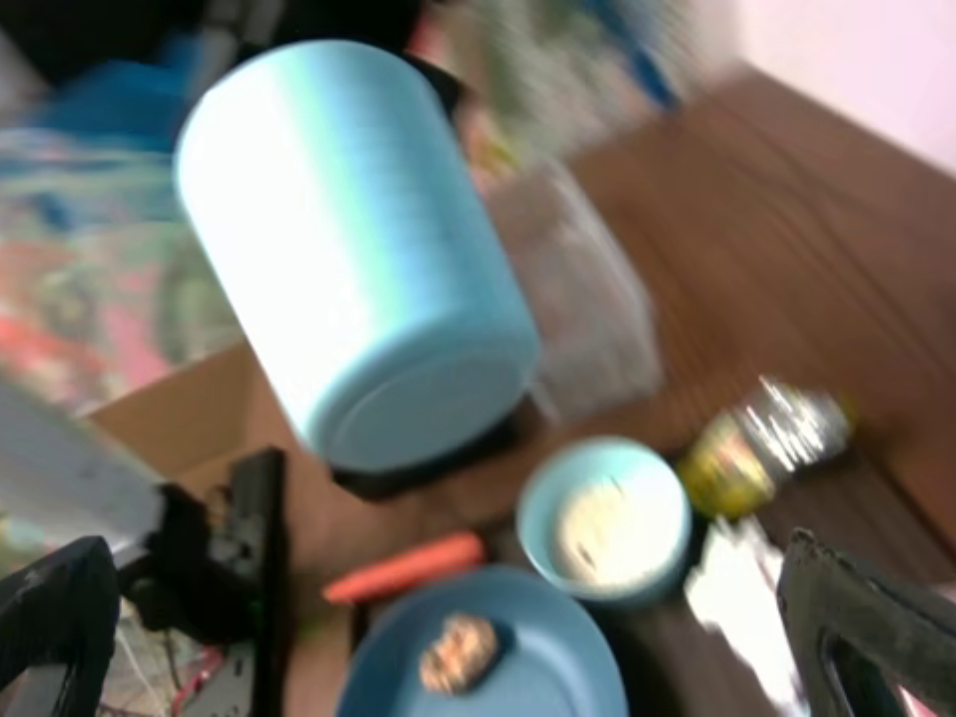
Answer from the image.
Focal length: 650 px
In image coordinates, the gripper lies on the following side of the light blue cup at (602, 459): left.
Since the carrot won't move, the light blue cup must go to the left in the image to meet it.
